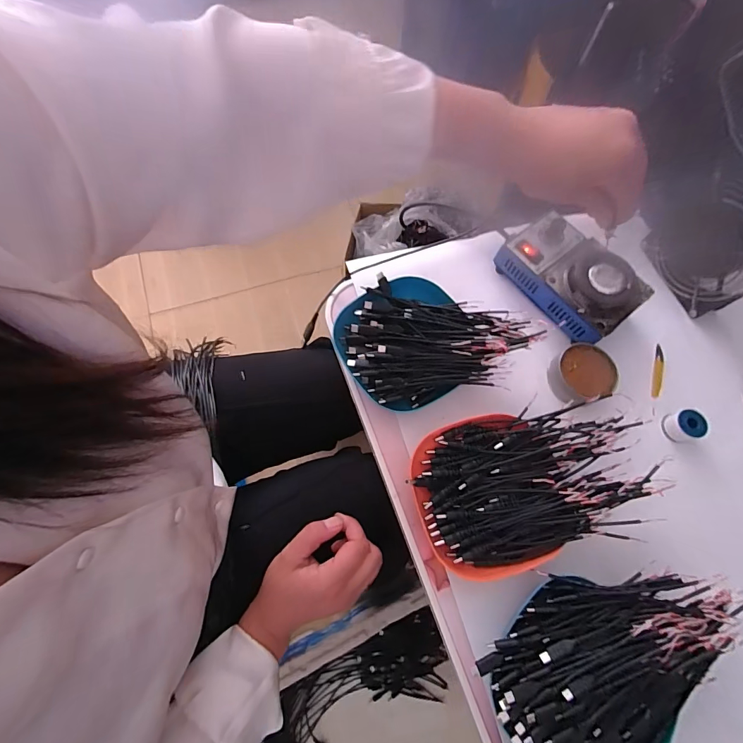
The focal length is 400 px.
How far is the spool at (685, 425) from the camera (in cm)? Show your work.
Edge pixels: (660, 425), (709, 425)
Real size ~ 5.1 cm
Size in pixels = 709 - 660 = 49 px
Distance from the camera = focal length * real size / size in pixels = 400 * 5.1 / 49 = 41.6 cm
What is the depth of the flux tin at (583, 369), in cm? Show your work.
Edge pixels: (547, 374), (618, 374)
Real size ~ 7.7 cm
Size in pixels = 618 - 547 = 71 px
Distance from the camera = focal length * real size / size in pixels = 400 * 7.7 / 71 = 43.4 cm
